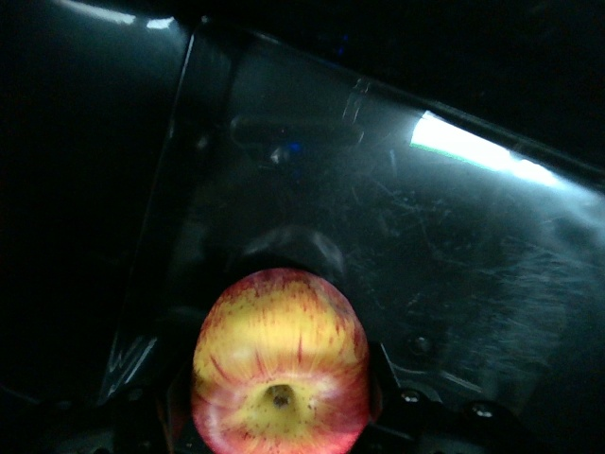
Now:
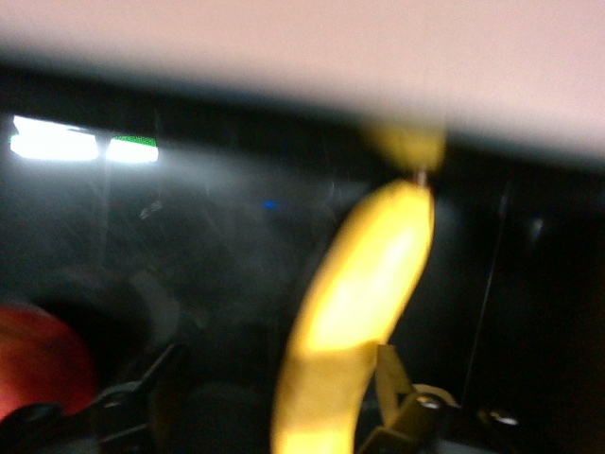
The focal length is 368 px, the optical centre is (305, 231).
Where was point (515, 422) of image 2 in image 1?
on the gripper
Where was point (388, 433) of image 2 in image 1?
on the gripper
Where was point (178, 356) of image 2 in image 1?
on the gripper
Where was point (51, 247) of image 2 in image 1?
[333, 208]
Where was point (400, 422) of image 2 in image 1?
on the gripper
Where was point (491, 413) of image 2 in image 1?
on the gripper
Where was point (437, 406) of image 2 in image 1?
on the gripper
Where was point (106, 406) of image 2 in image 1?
on the gripper
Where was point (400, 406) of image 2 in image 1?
on the gripper
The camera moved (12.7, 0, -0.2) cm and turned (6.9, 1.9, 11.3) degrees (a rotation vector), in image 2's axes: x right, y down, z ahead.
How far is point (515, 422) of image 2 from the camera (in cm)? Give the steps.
Match in image 1: it moves with the camera, so can't triangulate
Estimated depth ≈ 9.8 cm
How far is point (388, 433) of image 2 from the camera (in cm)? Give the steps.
Match in image 1: it moves with the camera, so can't triangulate
Estimated depth ≈ 8.8 cm
